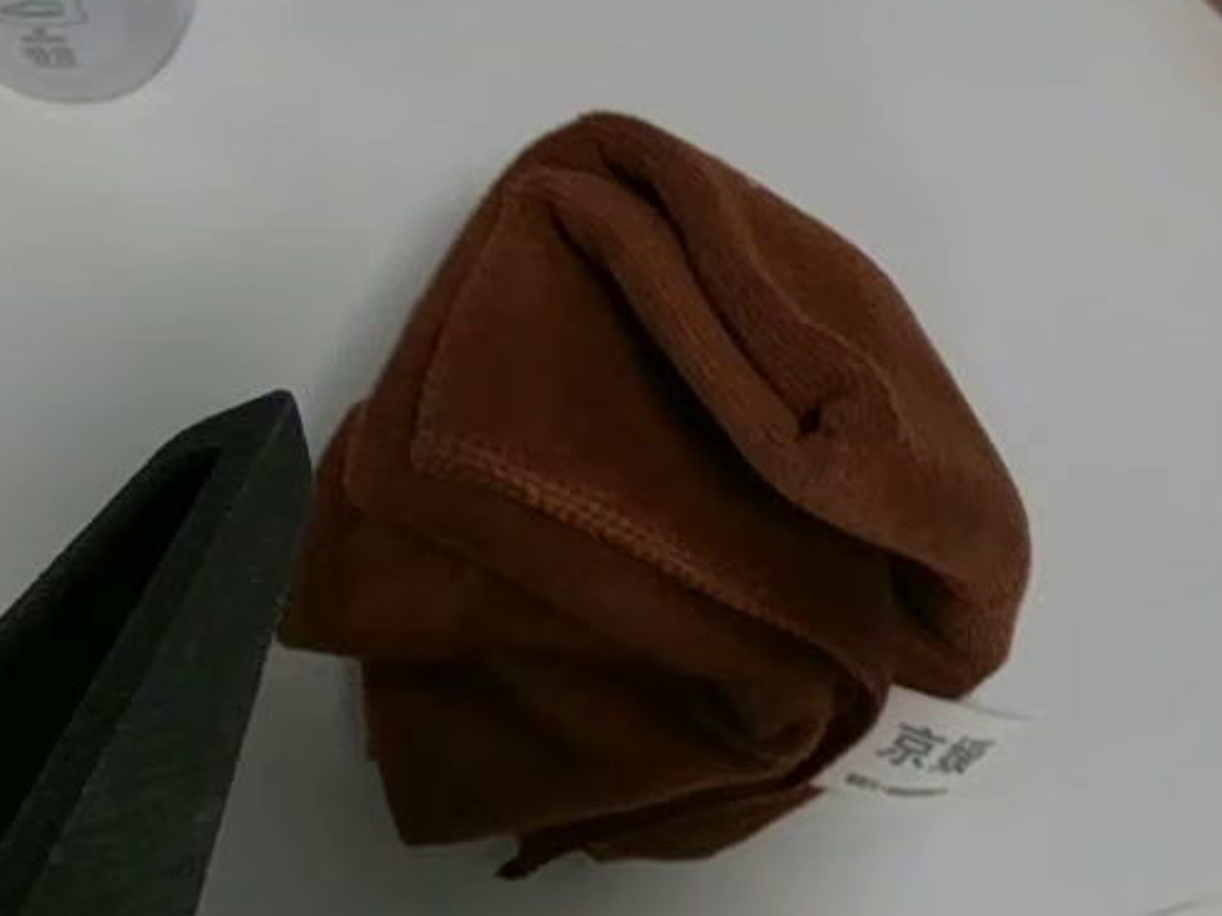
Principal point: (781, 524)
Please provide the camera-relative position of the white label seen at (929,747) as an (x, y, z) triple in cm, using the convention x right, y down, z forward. [2.6, 3.9, 28.3]
